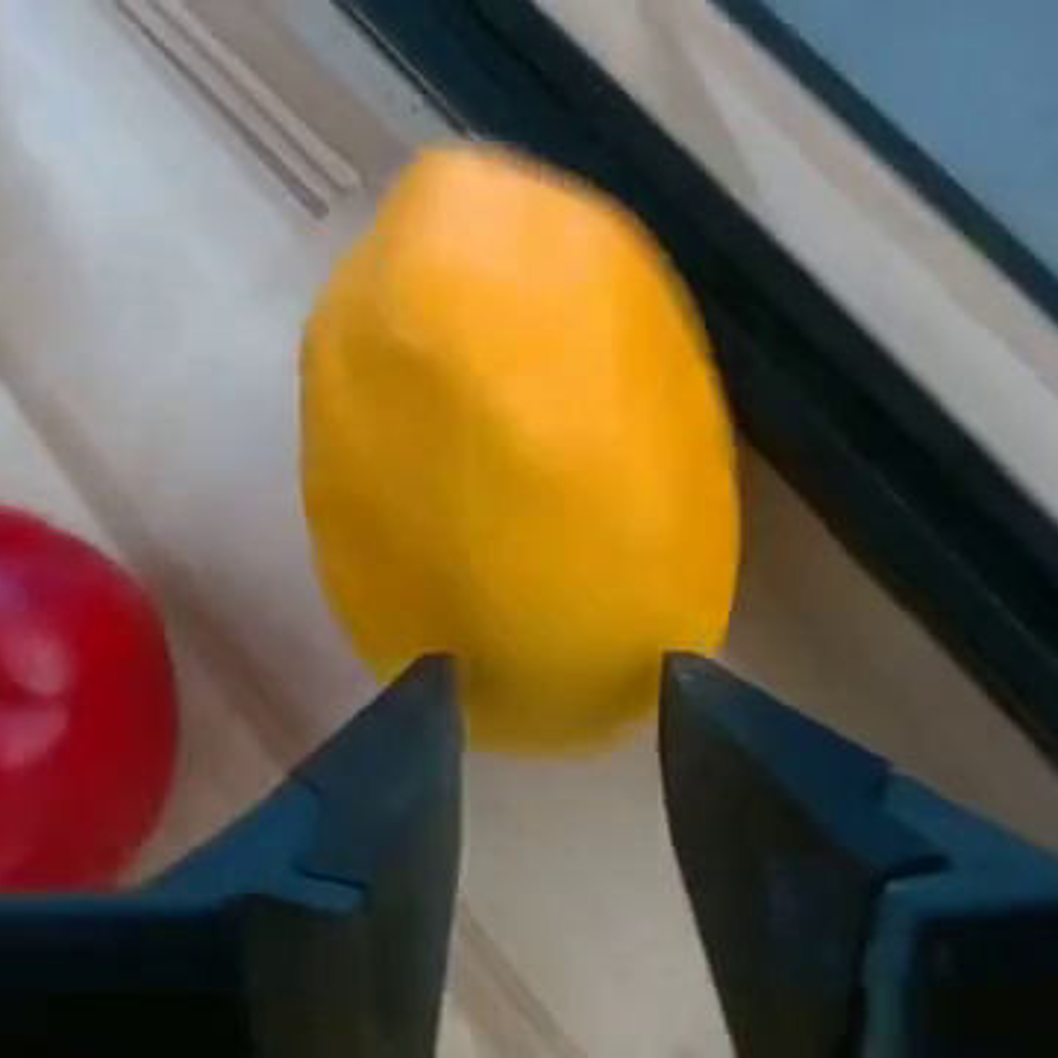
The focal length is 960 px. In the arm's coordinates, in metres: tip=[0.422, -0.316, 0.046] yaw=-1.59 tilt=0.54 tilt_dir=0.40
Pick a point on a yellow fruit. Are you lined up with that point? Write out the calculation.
Yellow fruit: at (518, 480)
Going straight down, the gripper lands at: (580, 691)
Gap right in the picture: about -0.005 m
Gap up in the picture: about 0.023 m
Picture right, in the arm's axes = (cos(yaw), sin(yaw)) = (cos(-1.59), sin(-1.59)) = (-0.019, -1.000)
Picture up, in the arm's axes = (-sin(yaw), cos(yaw)) = (1.000, -0.019)
Move = gap right * picture right + gap up * picture up = -0.005 * (-0.019, -1.000) + 0.023 * (1.000, -0.019) = (0.023, 0.005) m
Goal = tip + move = (0.422, -0.316) + (0.023, 0.005) = (0.445, -0.311) m
Length of the move = sqrt(0.023^2 + 0.005^2) = 0.024 m
Lined up (within 0.02 m)? 0.024 >= 0.02, so no
